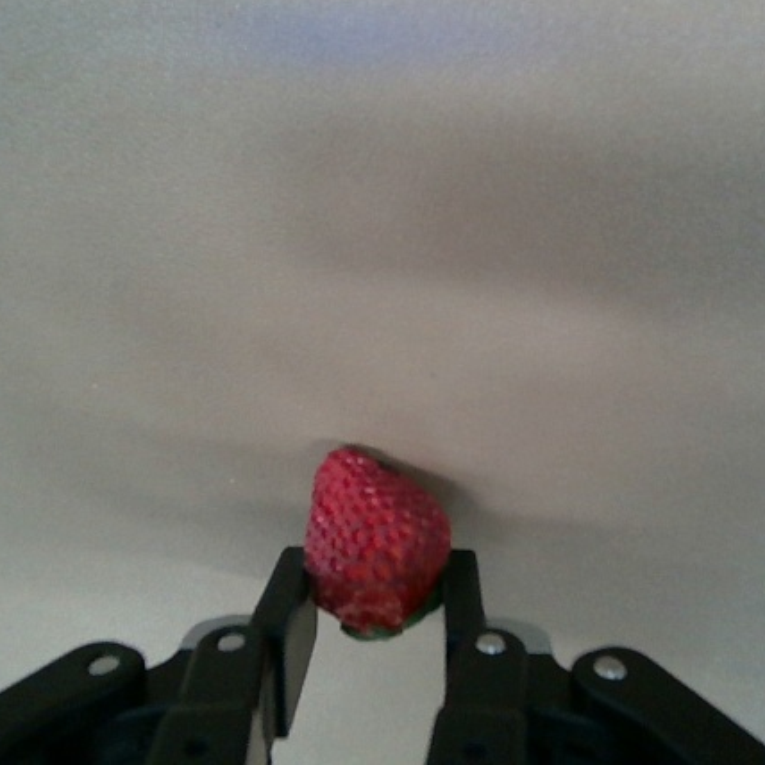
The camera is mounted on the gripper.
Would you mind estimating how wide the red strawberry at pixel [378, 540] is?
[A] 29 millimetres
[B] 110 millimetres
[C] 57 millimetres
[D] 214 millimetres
[A] 29 millimetres
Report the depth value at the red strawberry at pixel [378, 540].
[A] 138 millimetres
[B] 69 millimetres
[A] 138 millimetres
